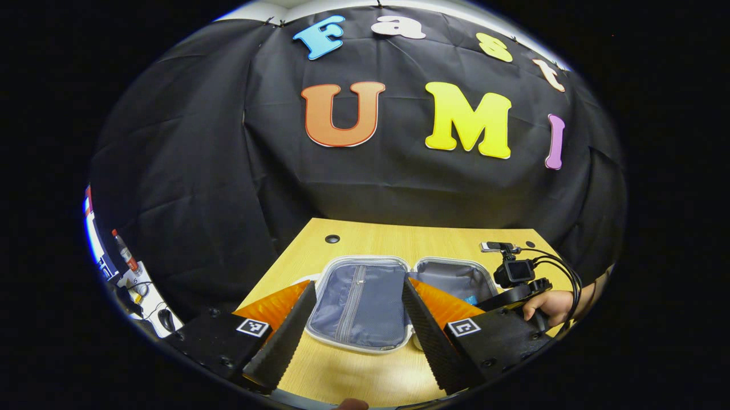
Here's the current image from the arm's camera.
**Compute the depth of the spot at pixel column 309, row 196 in camera coordinates.
A: 111.2 cm
B: 41.6 cm
C: 68.0 cm
D: 25.5 cm**
C

**How far does the camera sit from the spot at pixel column 211, row 202?
A: 50.0 cm
B: 15.8 cm
C: 28.1 cm
D: 8.9 cm**
A

**Along the viewing direction, how far away is the spot at pixel column 239, row 105?
A: 352.2 cm
B: 181.5 cm
C: 48.2 cm
D: 93.5 cm**
C

**Which is nearer in depth, the spot at pixel column 324, row 246 or the spot at pixel column 356, row 181?
A: the spot at pixel column 356, row 181
B: the spot at pixel column 324, row 246**
B

**Estimate how far the spot at pixel column 365, row 141 lies from the spot at pixel column 356, row 181 in the physical scene.
A: 16.4 cm
B: 34.5 cm**
A

**Estimate the camera's range to the spot at pixel column 384, row 290.
A: 70.3 cm
B: 33.8 cm**
B

